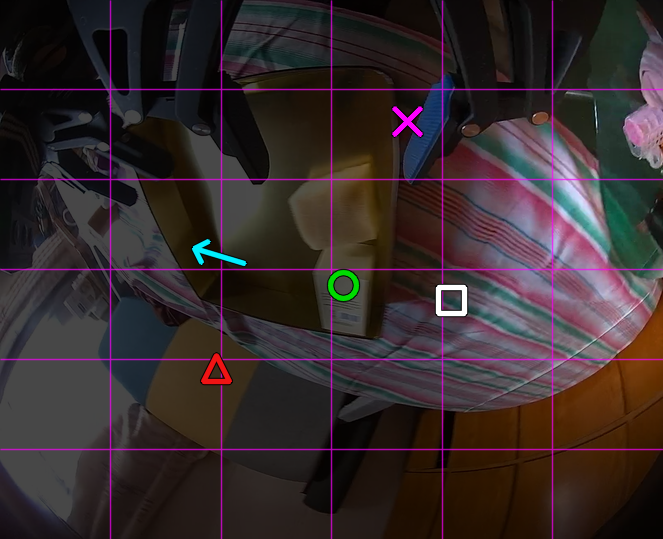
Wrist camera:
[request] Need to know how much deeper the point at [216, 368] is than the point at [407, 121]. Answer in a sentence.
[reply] It's 25.8 inches deeper.
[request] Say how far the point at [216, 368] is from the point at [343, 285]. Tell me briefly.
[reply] Looks like 34.4 inches.
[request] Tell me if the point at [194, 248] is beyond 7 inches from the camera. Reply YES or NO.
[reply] YES
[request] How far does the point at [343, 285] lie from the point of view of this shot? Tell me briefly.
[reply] About 9.0 inches from the camera.
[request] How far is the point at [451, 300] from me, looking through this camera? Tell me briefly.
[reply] 10.8 inches, roughly.
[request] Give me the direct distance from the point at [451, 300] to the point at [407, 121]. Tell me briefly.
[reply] 8.1 inches or so.
